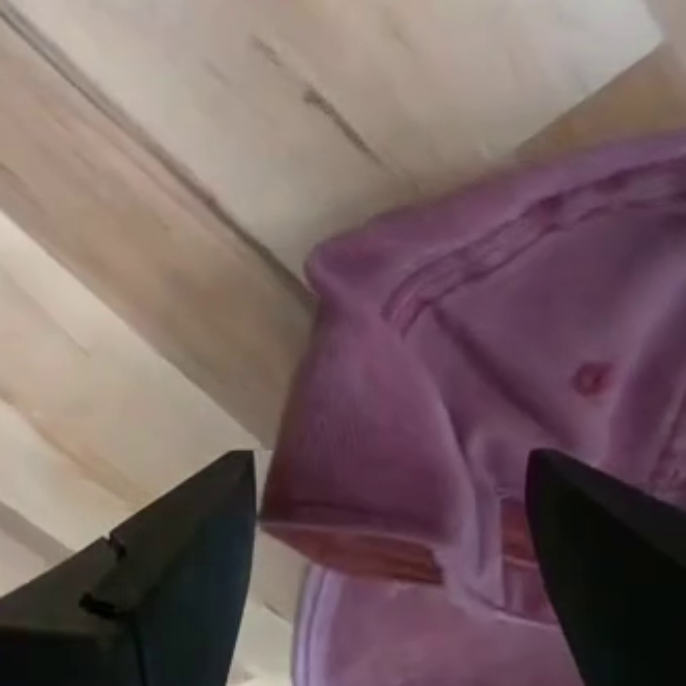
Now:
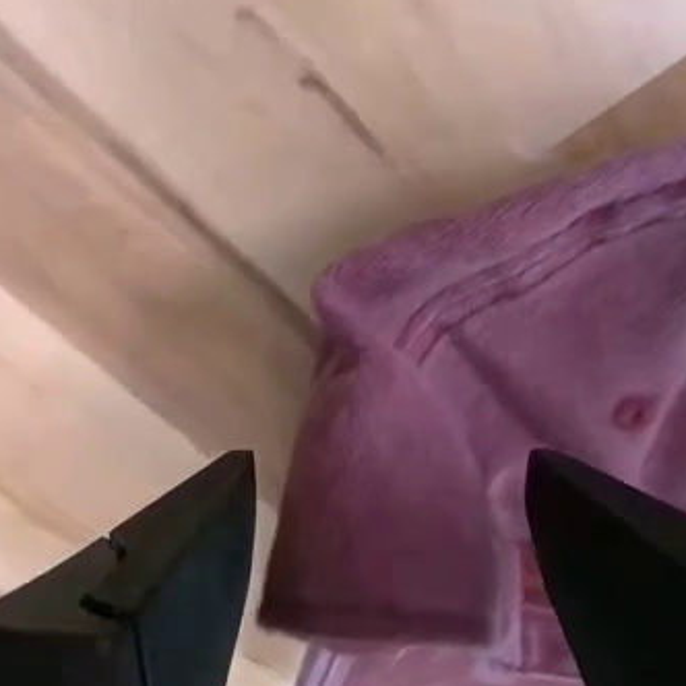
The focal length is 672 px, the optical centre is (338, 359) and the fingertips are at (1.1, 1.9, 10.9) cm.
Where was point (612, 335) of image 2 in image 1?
[569, 311]
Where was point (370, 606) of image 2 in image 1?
[350, 521]
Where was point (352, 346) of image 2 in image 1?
[343, 314]
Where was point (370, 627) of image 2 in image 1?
[356, 540]
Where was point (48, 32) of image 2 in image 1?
[103, 60]
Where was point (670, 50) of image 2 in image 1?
[607, 68]
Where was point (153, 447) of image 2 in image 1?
[181, 404]
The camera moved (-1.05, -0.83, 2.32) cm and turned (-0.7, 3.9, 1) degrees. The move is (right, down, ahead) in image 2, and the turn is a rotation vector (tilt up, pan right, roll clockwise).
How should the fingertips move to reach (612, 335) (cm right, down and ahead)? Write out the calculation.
In image 1: (569, 311)
Lens distortion: small
Corrected for the turn = (569, 311) rotated by (0.7, -3.9, -1) degrees = (518, 300)
Shift in x = 518 - 612 = -94 px
Pixels from centre = 518 - 338 = 180 px
Depth = (focal length * move right - pixels from centre * move ahead) / shift = (672 * (-1.05) - 180 * 2.32) / (-94) = (-705.6 - 417.6) / (-94) = -1123.2 / (-94) = 11.9 cm
Right of the camera = (x - centre x) * depth / focal length = (612 - 338) * 11.9 / 672 = 4.9 cm
Down from the camera = (y - centre y) * depth / focal length = (335 - 359) * 11.9 / 672 = -0.4 cm
Offset = (right, down, depth) - fingertips = (4.9, -0.4, 11.9) - (1.1, 1.9, 10.9) = (3.8, -2.3, 1.0) cm
If I closed now, would that point be between the fingertips? no
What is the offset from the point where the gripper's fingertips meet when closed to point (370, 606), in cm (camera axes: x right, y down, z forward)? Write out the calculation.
In image 1: (350, 521)
Lens distortion: small
Corrected for the turn = (350, 521) rotated by (0.7, -3.9, -1) degrees = (307, 513)
Shift in y = 513 - 606 = -93 px
Pixels from centre = 513 - 359 = 154 px
Depth = (focal length * move down - pixels from centre * move ahead) / shift = (672 * (-0.83) - 154 * 2.32) / (-93) = (-557.76 - 357.28) / (-93) = -915.04 / (-93) = 9.8 cm
Right of the camera = (x - centre x) * depth / focal length = (370 - 338) * 9.8 / 672 = 0.5 cm
Down from the camera = (y - centre y) * depth / focal length = (606 - 359) * 9.8 / 672 = 3.6 cm
Offset = (right, down, depth) - fingertips = (0.5, 3.6, 9.8) - (1.1, 1.9, 10.9) = (-0.6, 1.7, -1.1) cm
If I closed now, would that point be between the fingertips? maybe
